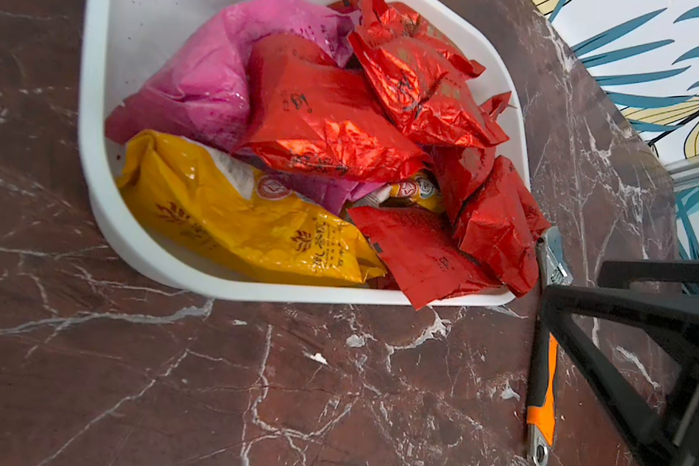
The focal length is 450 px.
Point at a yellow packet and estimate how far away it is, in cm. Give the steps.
Location: (197, 197)
Edge pixels: (125, 163), (371, 278)
Size in the image = sqrt((371 - 125)^2 + (278 - 163)^2) = 272 px
Actual size ≈ 9.9 cm
Distance from the camera = focal length * actual size / size in the image = 450 * 9.9 / 272 = 16.4 cm
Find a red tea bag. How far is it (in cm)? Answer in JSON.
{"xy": [406, 233], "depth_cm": 21.2}
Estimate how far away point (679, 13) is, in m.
0.54
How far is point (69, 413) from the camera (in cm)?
16.9
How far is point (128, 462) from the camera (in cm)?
17.8
